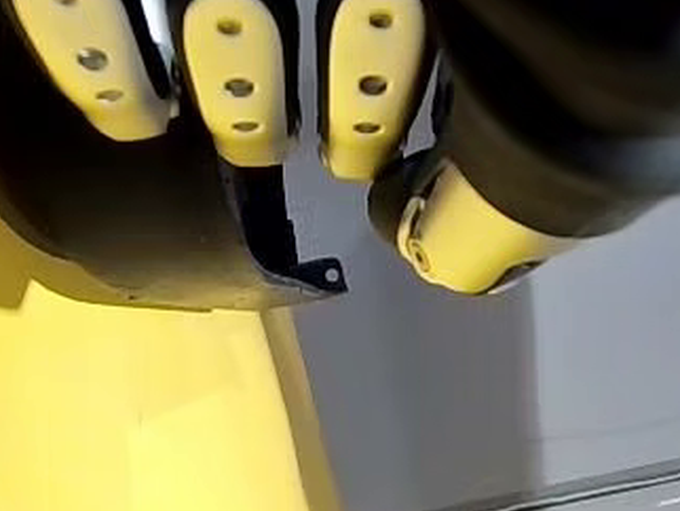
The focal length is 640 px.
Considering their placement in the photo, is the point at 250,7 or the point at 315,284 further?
the point at 315,284

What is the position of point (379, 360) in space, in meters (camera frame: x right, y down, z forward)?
(0.041, 0.108, 0.660)

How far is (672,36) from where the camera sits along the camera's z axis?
53mm

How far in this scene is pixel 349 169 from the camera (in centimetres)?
12.1

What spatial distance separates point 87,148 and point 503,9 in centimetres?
9.9

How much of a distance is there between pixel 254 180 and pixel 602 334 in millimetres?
579

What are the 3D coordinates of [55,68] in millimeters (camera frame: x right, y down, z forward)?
(-42, -28, 95)

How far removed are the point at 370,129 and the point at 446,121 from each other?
0.03 meters

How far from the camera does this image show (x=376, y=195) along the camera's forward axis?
0.420 ft

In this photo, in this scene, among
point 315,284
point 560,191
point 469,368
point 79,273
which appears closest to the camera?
point 560,191

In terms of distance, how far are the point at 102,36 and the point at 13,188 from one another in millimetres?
60

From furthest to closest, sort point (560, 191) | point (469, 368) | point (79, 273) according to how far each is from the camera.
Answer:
point (469, 368), point (79, 273), point (560, 191)

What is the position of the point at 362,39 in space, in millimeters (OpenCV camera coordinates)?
(3, -31, 91)

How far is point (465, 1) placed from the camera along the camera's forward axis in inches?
2.53

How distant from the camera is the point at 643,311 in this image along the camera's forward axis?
2.299ft

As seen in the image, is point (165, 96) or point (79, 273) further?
point (79, 273)

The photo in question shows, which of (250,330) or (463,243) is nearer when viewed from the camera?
(463,243)

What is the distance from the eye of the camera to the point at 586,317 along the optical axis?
691 millimetres

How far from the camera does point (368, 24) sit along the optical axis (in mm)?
89

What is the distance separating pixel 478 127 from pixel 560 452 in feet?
2.34

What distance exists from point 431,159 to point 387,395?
1.934 ft

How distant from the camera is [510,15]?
6.0cm

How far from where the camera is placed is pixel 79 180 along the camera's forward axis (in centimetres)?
13.7
